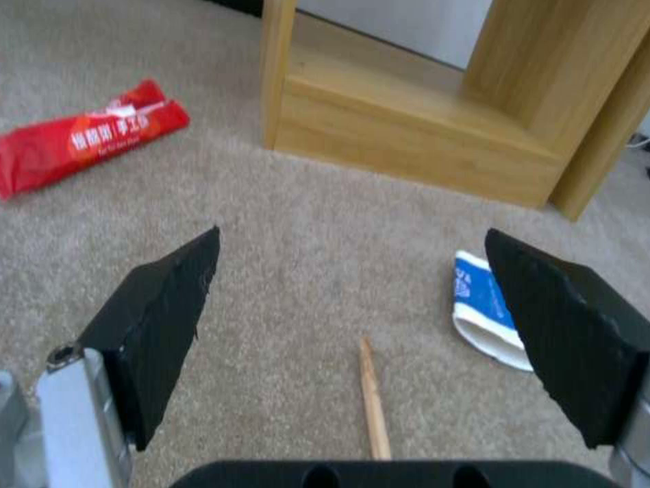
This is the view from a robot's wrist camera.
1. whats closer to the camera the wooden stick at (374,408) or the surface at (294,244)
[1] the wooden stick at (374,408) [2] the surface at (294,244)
[1] the wooden stick at (374,408)
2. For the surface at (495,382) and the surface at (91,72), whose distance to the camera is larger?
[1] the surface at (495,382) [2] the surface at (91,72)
[2] the surface at (91,72)
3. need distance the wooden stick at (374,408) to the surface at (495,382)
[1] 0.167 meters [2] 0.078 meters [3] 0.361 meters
[1] 0.167 meters
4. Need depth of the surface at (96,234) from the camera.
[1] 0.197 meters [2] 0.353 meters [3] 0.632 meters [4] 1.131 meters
[2] 0.353 meters
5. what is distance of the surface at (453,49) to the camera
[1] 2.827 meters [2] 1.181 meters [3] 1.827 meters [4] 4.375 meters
[2] 1.181 meters
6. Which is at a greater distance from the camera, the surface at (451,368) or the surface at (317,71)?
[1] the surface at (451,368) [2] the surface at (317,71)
[2] the surface at (317,71)
